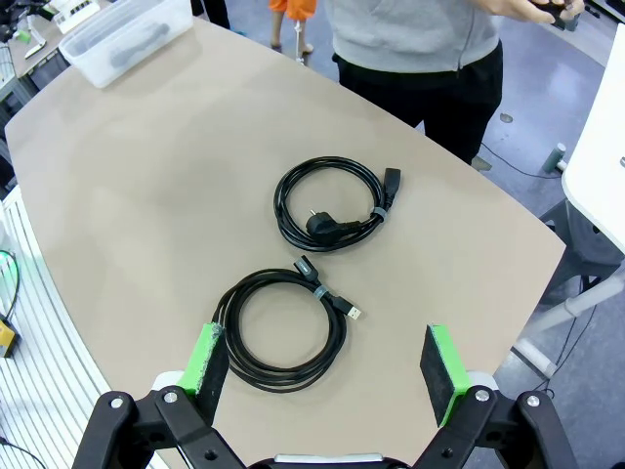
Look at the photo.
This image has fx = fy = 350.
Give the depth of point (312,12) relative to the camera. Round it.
Roughly 67 inches.
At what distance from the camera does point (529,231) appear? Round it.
Estimated at 18 inches.
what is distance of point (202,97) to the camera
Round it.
It's 24 inches away.
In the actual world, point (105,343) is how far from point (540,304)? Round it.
Around 57 inches, point to point.
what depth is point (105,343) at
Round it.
It's 17 inches away.
